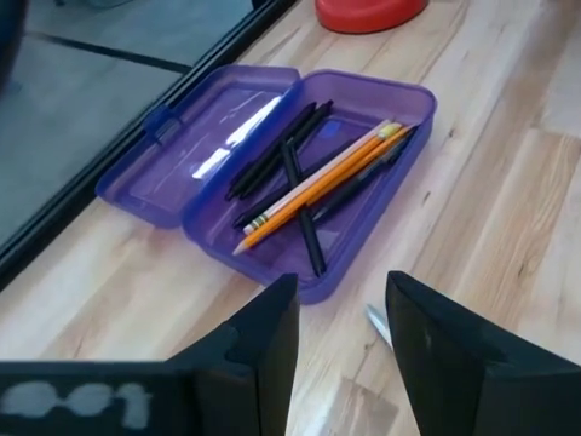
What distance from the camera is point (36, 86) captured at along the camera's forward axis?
2529 mm

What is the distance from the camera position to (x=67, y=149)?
80.00 inches

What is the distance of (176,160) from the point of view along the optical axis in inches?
16.53

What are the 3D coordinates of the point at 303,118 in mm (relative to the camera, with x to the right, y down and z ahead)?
(13, -100, 394)

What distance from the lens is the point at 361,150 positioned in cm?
34.3

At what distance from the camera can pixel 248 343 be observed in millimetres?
66

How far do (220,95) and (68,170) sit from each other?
1.765m

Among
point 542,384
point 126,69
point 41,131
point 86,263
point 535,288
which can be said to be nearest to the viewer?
point 542,384

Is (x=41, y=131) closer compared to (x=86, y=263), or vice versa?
(x=86, y=263)

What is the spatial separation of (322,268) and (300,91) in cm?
19.9

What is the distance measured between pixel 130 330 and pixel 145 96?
2085 millimetres

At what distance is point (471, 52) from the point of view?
0.409 meters

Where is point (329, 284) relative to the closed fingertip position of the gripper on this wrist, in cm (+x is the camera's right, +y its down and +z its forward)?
(1.1, 2.5, 15.7)

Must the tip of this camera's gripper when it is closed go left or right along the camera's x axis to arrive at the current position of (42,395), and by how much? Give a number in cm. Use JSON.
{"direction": "left", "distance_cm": 3.8}

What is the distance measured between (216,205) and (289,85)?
0.163 meters

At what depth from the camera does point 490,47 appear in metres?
0.405

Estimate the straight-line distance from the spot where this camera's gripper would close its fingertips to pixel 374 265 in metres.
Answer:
0.190

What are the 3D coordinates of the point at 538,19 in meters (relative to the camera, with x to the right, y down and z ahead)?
(0.271, -0.217, 0.414)

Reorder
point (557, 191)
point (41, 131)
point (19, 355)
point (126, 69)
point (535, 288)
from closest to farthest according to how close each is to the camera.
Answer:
point (535, 288) < point (557, 191) < point (19, 355) < point (41, 131) < point (126, 69)

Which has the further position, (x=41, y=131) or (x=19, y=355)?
(x=41, y=131)

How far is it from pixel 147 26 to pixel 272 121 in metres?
2.755

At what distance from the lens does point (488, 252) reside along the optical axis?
0.275 metres

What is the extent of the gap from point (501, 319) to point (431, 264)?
58 millimetres

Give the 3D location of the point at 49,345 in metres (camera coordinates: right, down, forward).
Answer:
(-0.196, 0.104, 0.326)

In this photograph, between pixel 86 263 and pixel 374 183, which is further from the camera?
pixel 86 263

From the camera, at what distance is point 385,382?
24.3 cm

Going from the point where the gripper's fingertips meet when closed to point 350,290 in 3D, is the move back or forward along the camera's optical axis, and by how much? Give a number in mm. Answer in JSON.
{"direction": "forward", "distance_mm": 178}
